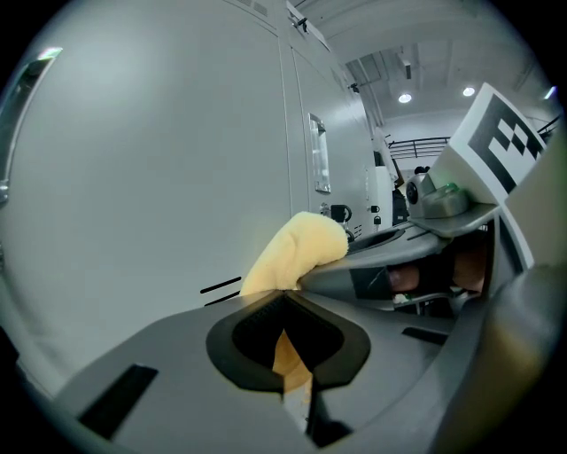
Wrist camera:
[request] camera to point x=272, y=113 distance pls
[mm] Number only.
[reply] 104
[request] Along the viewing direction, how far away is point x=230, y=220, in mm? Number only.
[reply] 87
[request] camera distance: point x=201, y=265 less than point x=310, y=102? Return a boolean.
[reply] True
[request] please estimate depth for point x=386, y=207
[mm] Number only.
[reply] 549
